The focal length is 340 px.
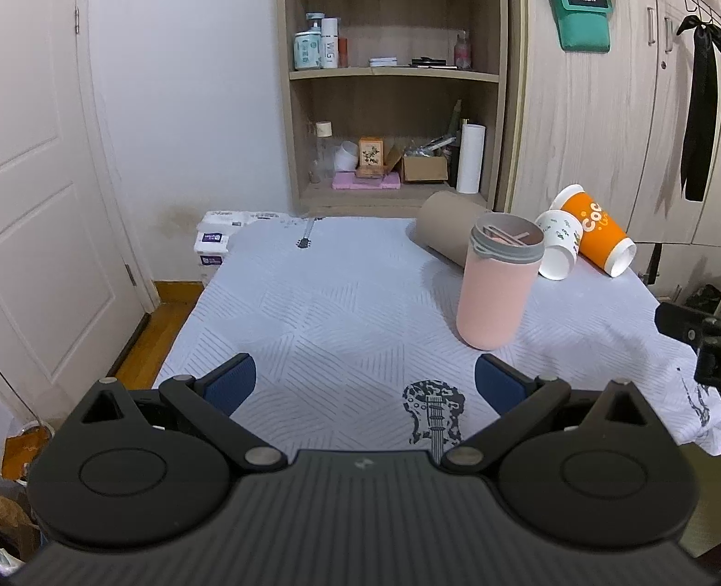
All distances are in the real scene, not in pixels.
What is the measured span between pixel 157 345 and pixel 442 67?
1.453m

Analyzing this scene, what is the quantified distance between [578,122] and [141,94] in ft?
4.520

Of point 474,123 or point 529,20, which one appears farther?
point 474,123

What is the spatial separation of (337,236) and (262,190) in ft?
2.633

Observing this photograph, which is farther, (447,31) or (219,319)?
(447,31)

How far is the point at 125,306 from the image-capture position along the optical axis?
1244mm

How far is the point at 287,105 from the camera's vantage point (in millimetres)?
672

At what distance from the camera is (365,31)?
0.767 metres

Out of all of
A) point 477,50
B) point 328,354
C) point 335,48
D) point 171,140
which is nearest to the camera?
point 328,354

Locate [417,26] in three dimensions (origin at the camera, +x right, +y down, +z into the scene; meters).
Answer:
(0.163, -0.752, 0.746)

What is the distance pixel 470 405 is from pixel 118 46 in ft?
4.870

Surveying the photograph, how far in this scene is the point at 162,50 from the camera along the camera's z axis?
0.820 meters

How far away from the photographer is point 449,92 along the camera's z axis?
2.834ft

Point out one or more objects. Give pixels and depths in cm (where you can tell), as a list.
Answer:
- white paper cup (558, 249): 36.5 cm
- orange paper cup (596, 236): 39.0 cm
- pink cup (496, 286): 25.3 cm
- pale patterned cloth (339, 314): 34.8 cm
- white door (40, 200)
- beige cup (448, 228): 38.7 cm

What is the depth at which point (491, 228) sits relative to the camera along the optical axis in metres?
0.262

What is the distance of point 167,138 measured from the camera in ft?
3.371

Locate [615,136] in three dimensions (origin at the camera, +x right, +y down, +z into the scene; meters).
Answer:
(0.603, -0.359, 0.579)

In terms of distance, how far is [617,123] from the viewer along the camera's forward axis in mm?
560
